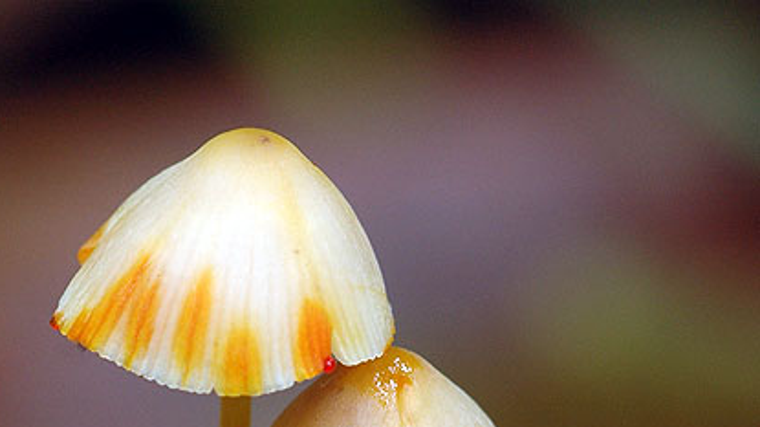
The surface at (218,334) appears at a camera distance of 9.2 centimeters.
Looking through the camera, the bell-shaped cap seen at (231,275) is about 9.2 centimeters away.
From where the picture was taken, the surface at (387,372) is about 9.9 centimeters away.
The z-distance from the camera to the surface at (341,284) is 9.4 centimeters.
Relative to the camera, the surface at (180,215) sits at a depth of 9.4 centimeters.
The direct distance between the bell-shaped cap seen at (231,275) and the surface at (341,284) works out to 0.6 centimeters.
